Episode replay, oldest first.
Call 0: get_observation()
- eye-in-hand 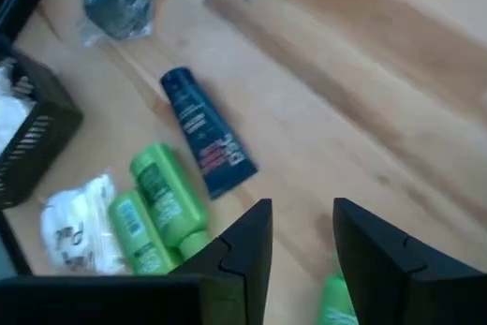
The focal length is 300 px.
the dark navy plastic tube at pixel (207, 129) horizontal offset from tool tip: 6.5 cm to the left
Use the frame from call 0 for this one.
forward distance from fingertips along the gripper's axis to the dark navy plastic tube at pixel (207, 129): 12.7 cm
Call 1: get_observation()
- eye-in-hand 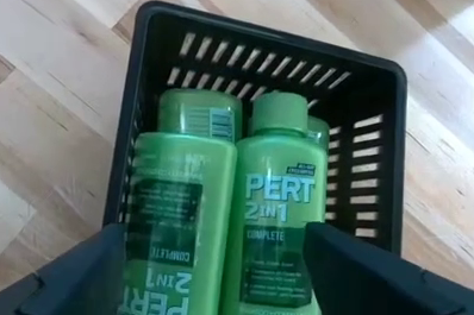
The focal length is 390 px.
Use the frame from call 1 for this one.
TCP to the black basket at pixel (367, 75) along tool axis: 6.9 cm
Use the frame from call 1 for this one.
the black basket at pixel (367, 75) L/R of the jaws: right
